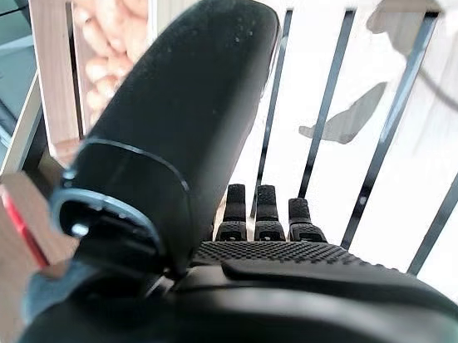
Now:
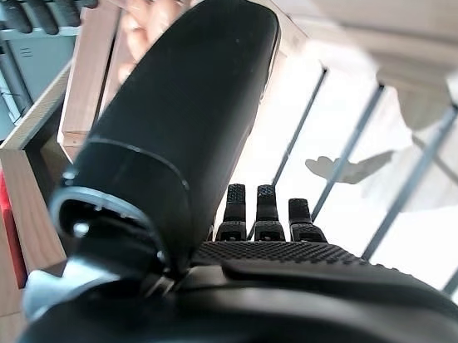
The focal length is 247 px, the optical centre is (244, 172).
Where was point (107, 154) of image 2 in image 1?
on the gripper
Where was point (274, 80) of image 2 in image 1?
hidden
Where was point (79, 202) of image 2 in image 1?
on the gripper
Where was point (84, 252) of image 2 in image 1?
on the gripper
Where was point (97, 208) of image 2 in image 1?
on the gripper
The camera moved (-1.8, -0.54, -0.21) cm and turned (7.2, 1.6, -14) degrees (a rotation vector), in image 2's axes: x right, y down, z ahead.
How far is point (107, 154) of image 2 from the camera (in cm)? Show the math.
Same point in image 1: it moves with the camera, so can't triangulate
Depth by eye ≈ 4.7 cm
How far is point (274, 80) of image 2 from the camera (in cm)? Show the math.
Same point in image 1: hidden, so can't triangulate
Depth by eye ≈ 33.9 cm
